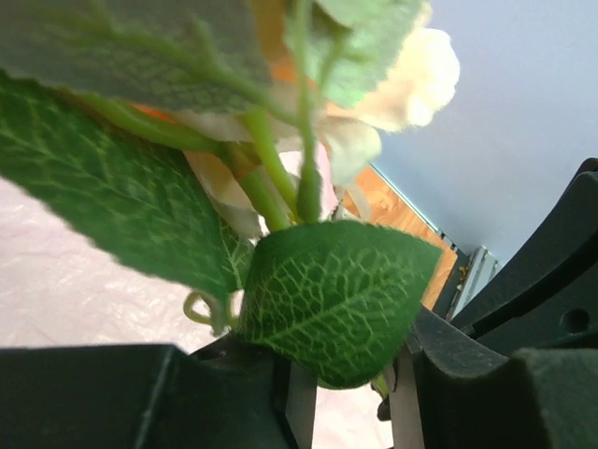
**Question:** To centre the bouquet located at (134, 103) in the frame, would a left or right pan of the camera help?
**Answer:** left

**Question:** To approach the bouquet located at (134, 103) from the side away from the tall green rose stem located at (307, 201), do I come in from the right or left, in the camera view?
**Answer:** left

